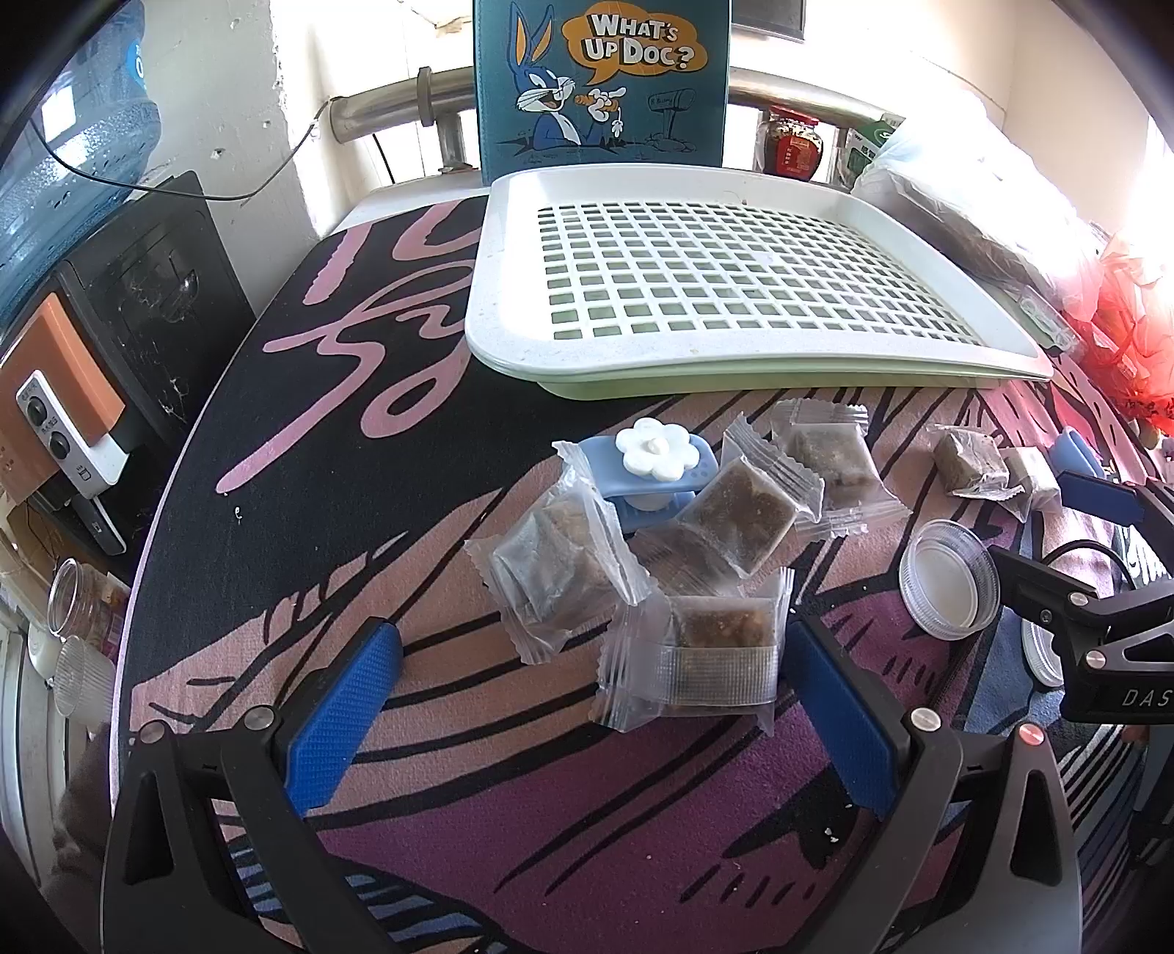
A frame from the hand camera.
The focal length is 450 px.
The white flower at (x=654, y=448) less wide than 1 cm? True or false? False.
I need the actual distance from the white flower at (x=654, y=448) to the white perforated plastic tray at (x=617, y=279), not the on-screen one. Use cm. 12.4 cm.
